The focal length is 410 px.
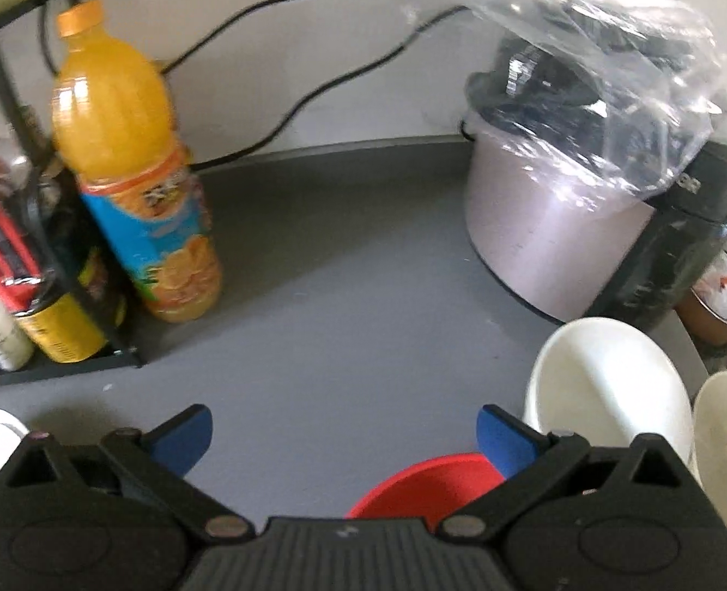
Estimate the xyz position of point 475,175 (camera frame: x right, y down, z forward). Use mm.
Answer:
(111, -119, 376)

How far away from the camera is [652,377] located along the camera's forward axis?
10.89 inches

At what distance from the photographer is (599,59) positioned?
6.99 inches

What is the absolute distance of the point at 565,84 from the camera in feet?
0.667

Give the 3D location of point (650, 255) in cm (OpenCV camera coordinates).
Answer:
(21.4, -3.2, 24.5)

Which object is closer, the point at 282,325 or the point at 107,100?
the point at 107,100

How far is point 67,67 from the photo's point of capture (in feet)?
0.547

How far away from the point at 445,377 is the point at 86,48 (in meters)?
0.367

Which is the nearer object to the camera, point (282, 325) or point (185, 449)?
point (185, 449)

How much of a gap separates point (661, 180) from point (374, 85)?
0.323 m

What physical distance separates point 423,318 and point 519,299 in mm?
100

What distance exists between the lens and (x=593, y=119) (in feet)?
0.643

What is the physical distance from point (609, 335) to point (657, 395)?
7.2 centimetres

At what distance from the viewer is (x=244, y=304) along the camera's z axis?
1.240 feet

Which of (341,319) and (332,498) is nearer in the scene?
(332,498)

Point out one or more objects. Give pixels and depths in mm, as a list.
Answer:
- grey counter [340,286]: 394 mm
- red bowl [421,487]: 228 mm
- rice cooker [569,219]: 274 mm
- plastic bag [623,67]: 176 mm
- orange juice bottle [132,165]: 222 mm
- white bowls [607,384]: 305 mm

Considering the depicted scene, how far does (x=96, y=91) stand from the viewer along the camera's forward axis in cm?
17.9

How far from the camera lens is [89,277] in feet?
0.906
